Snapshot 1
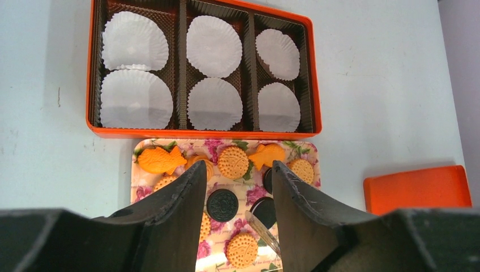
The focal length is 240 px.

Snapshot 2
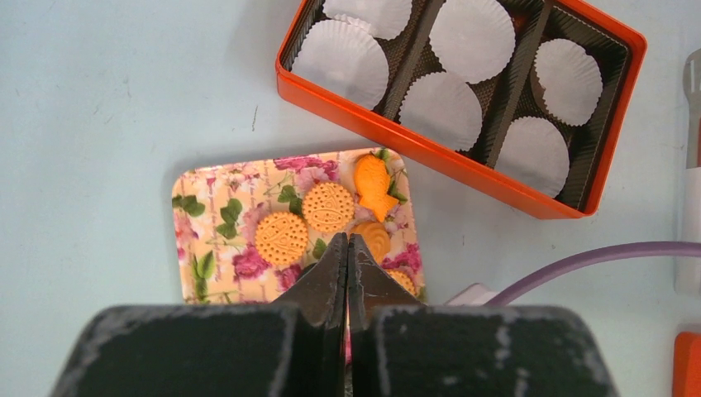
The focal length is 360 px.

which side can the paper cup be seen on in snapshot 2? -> right
